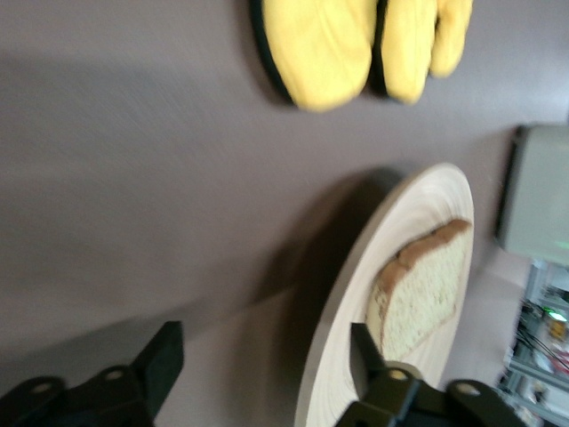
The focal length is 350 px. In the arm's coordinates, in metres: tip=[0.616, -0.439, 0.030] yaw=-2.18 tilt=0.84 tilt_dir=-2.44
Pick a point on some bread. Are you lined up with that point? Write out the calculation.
Bread: pixel (427, 294)
Going straight down, the gripper lands at: (224, 322)
Offset right in the picture: about 0.185 m
Offset up in the picture: about -0.047 m, ignoring height (the point only appears above the landing spot because of the viewpoint)
Picture right, in the arm's axes = (cos(yaw), sin(yaw)) = (cos(-2.18), sin(-2.18)) = (-0.572, -0.820)
Picture up, in the arm's axes = (-sin(yaw), cos(yaw)) = (0.820, -0.572)
Move = offset right * picture right + offset up * picture up = 0.185 * (-0.572, -0.820) + (-0.047) * (0.820, -0.572) = (-0.144, -0.125) m
Goal = tip + move = (0.616, -0.439) + (-0.144, -0.125) = (0.472, -0.564) m
Distance to move = sqrt((-0.144)^2 + (-0.125)^2) = 0.191 m
Lined up (within 0.02 m)? 0.191 >= 0.02, so no
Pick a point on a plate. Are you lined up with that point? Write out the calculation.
Plate: pixel (427, 205)
Going straight down, the gripper lands at: (224, 322)
Offset right in the picture: about 0.173 m
Offset up in the picture: about 0.037 m
Picture right, in the arm's axes = (cos(yaw), sin(yaw)) = (cos(-2.18), sin(-2.18)) = (-0.572, -0.820)
Picture up, in the arm's axes = (-sin(yaw), cos(yaw)) = (0.820, -0.572)
Move = offset right * picture right + offset up * picture up = 0.173 * (-0.572, -0.820) + 0.037 * (0.820, -0.572) = (-0.069, -0.163) m
Goal = tip + move = (0.616, -0.439) + (-0.069, -0.163) = (0.547, -0.602) m
Distance to move = sqrt((-0.069)^2 + (-0.163)^2) = 0.177 m
Lined up (within 0.02 m)? 0.177 >= 0.02, so no
